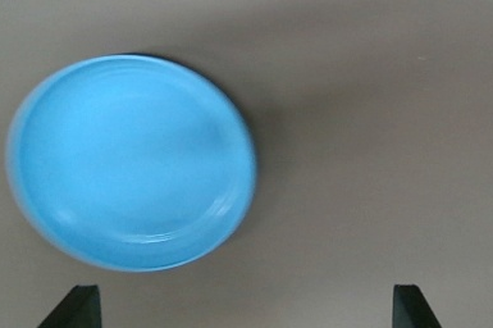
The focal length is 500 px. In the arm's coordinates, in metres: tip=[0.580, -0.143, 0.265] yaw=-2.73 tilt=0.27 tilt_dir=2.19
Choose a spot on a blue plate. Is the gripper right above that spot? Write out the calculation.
Blue plate: at (129, 164)
Spot straight below the gripper: (247, 71)
Gap right in the picture ≈ -0.106 m
Gap up in the picture ≈ -0.077 m
Picture right, in the arm's axes = (cos(yaw), sin(yaw)) = (cos(-2.73), sin(-2.73)) = (-0.916, -0.400)
Picture up, in the arm's axes = (-sin(yaw), cos(yaw)) = (0.400, -0.916)
Move = gap right × picture right + gap up × picture up = -0.106 × (-0.916, -0.400) + (-0.077) × (0.400, -0.916) = (0.066, 0.113) m
New position = tip + move = (0.580, -0.143) + (0.066, 0.113) = (0.646, -0.030) m
Distance to move = √(0.066² + 0.113²) = 0.131 m
Lined up (within 0.02 m)? 0.131 ≥ 0.02, so no
